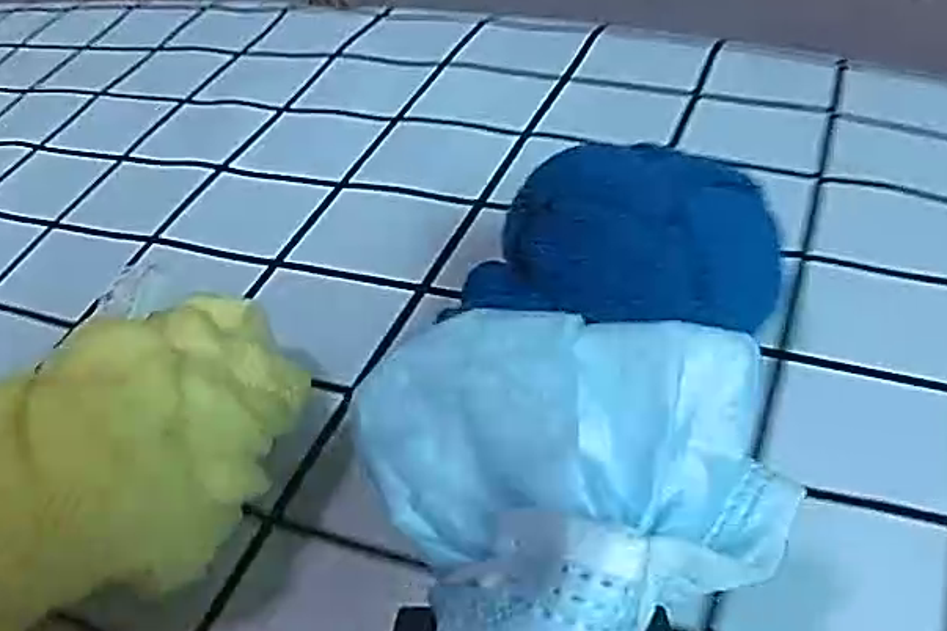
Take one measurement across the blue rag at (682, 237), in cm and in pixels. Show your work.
Actual size ≈ 5.6 cm
Endpoints: (504, 226), (779, 244)
Size in pixels = √((779 − 504)² + (244 − 226)²) = 276 px
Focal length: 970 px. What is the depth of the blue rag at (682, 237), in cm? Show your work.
Depth = focal length × actual size / size in pixels = 970 × 5.6 / 276 = 19.7 cm
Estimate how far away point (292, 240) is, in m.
0.26
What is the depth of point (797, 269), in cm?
23.7
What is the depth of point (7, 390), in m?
0.16
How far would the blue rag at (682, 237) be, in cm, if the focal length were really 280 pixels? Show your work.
Depth = focal length × actual size / size in pixels = 280 × 5.6 / 276 = 5.7 cm
